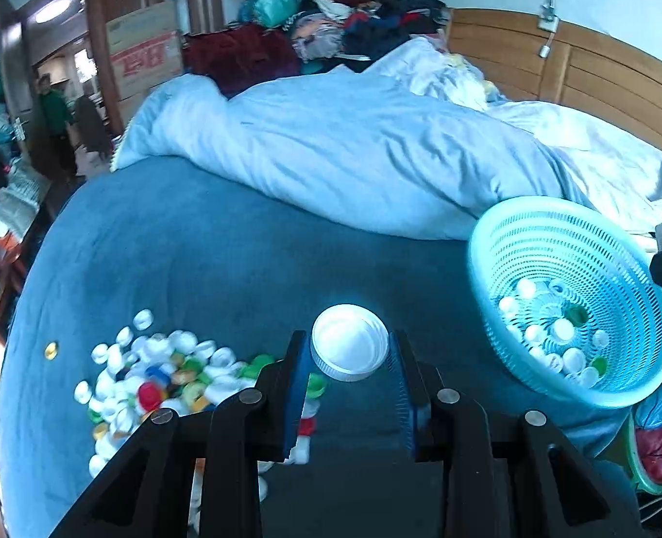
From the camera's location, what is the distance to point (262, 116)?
0.835 metres

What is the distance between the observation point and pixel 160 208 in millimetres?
669

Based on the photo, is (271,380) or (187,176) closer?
(271,380)

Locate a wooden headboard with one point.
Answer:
(612, 77)

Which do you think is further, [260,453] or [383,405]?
[383,405]

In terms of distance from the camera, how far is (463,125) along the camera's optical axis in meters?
0.591

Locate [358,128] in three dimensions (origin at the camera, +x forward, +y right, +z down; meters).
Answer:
(0.704, 0.068, -0.360)

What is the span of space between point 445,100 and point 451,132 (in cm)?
37.9

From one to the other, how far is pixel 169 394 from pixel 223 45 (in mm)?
1605

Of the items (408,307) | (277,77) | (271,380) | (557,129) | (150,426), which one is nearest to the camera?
(150,426)

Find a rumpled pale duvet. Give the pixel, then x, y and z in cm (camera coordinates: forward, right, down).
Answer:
[354,149], at (62.1, 5.0, -26.3)

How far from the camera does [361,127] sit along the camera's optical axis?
0.708m

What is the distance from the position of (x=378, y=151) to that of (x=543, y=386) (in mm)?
541

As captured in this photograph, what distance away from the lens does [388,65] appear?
1.110 meters

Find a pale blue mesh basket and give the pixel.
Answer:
(573, 232)

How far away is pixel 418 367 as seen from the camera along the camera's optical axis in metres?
0.091

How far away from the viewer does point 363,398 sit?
0.320m

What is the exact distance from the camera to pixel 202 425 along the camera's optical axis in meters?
0.071

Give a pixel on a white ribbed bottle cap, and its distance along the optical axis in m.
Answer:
(350,341), 0.116 m

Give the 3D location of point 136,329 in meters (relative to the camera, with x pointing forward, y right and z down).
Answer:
(0.403, -0.317, 0.098)

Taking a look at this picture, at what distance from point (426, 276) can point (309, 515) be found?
37.9 centimetres
